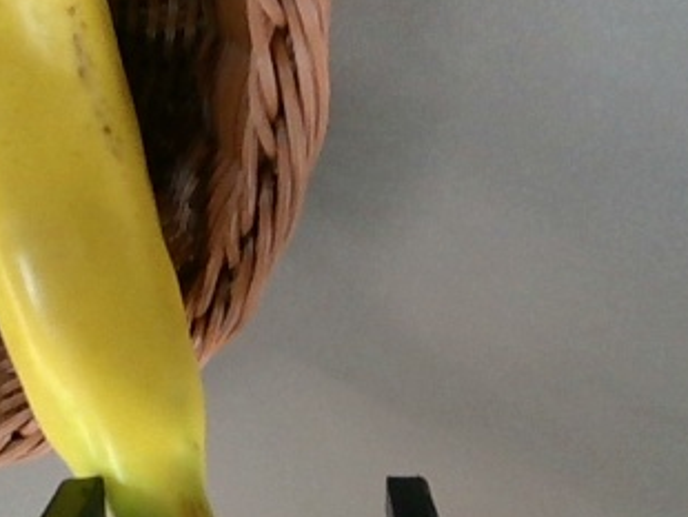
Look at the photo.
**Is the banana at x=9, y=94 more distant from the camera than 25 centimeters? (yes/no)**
No

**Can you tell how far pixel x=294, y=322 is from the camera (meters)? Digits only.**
0.273

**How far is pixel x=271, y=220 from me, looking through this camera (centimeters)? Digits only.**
17.3

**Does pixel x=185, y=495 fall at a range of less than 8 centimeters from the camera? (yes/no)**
No

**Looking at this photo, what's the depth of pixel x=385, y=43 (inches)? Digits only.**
8.8

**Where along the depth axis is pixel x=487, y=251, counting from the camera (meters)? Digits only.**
0.257

